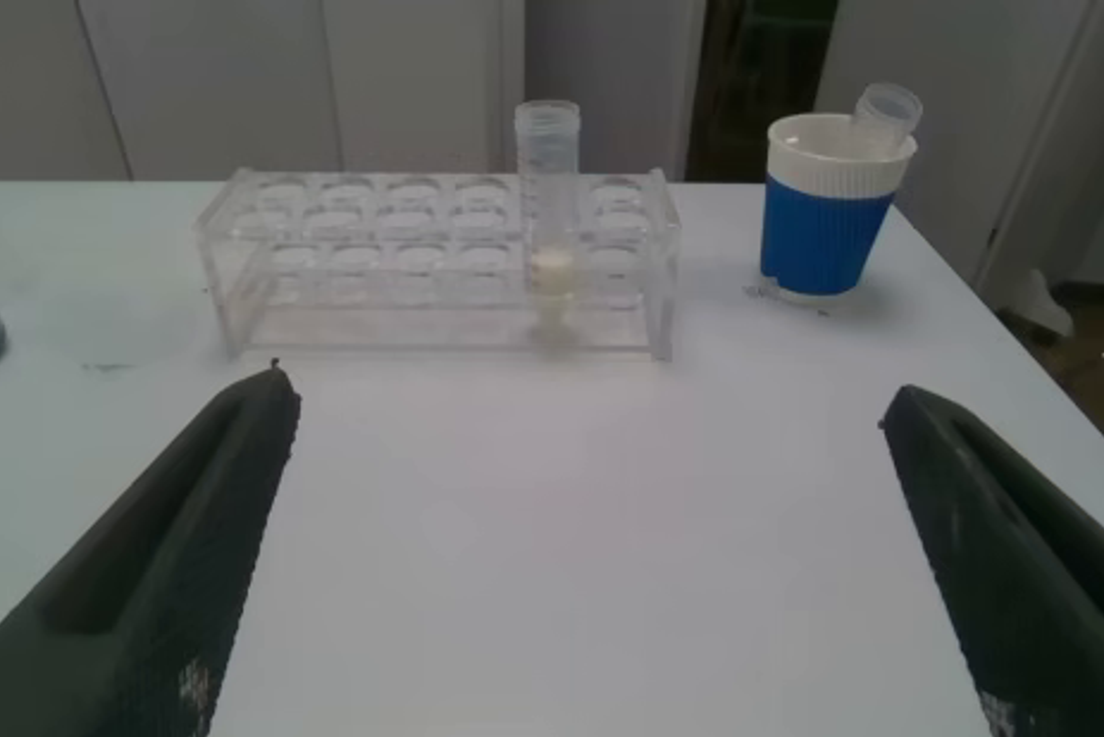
Can the hand, opened 0.14 m, get around the blue-banded paper cup? (yes/no)
Yes.
What's your best estimate of how long the blue-banded paper cup is? Roughly is fine.
0.10 m.
